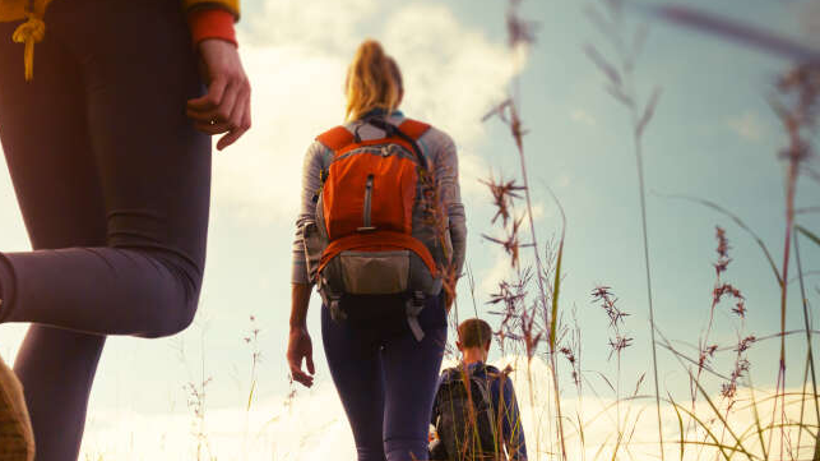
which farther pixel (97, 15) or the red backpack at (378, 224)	the red backpack at (378, 224)
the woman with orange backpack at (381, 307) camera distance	2.66 m
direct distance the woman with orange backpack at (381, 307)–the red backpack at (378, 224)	0.22 m
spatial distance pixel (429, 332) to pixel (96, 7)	1.43 m
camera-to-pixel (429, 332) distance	2.66 m
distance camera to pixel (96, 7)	1.49 m
